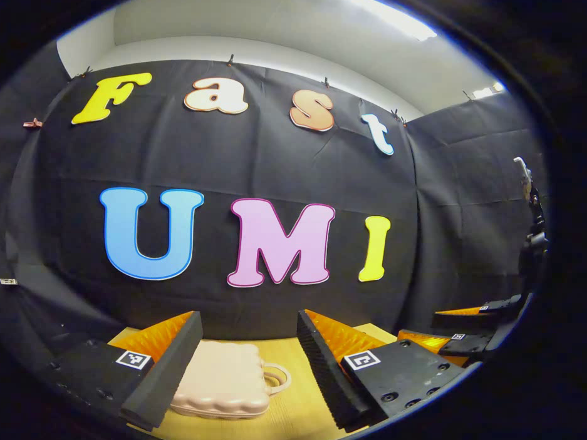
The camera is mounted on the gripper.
1. is pixel [195, 158] further away than 120 cm from cam
no
2. is pixel [260, 235] further away than 20 cm from cam
yes
3. is pixel [413, 226] further away than 44 cm from cam
yes
4. is pixel [250, 217] further away than 100 cm from cam
no
5. is pixel [308, 140] further away than 200 cm from cam
no
6. is pixel [389, 313] further away than 52 cm from cam
yes
